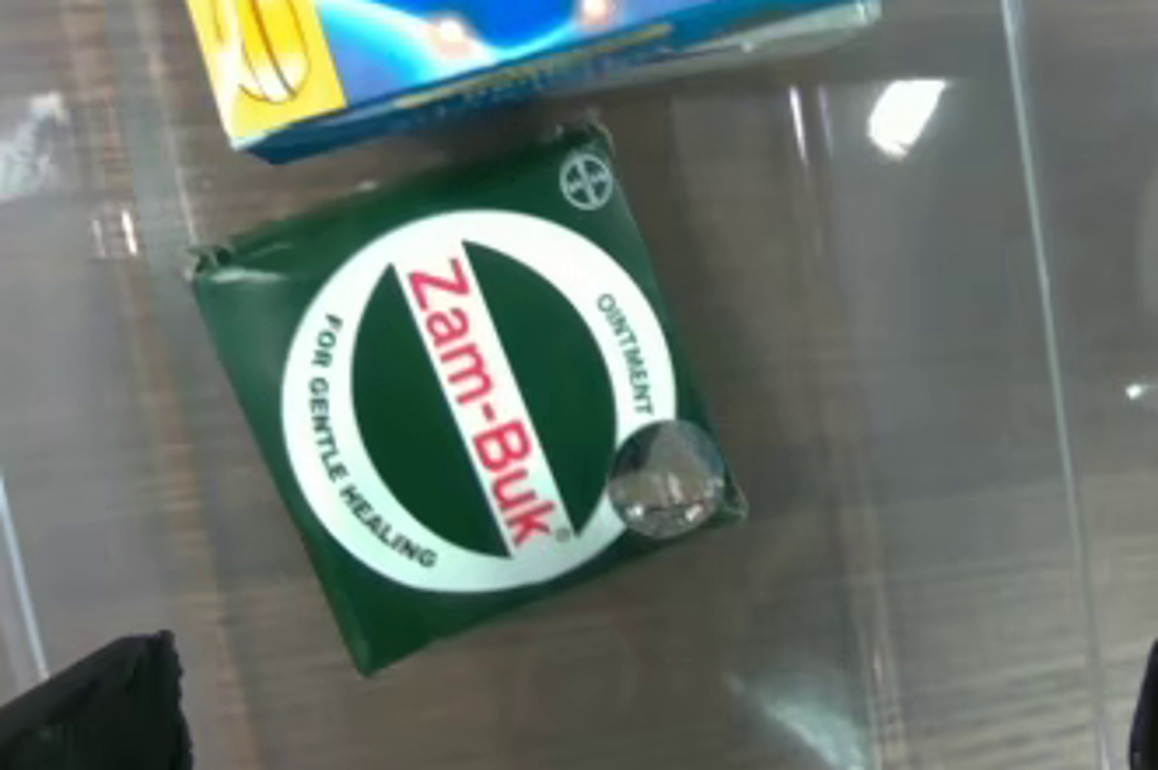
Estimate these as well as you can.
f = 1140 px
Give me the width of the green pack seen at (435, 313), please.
approx. 6 centimeters
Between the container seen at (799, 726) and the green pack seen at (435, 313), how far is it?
approx. 11 centimeters
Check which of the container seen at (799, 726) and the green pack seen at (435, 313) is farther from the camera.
the container
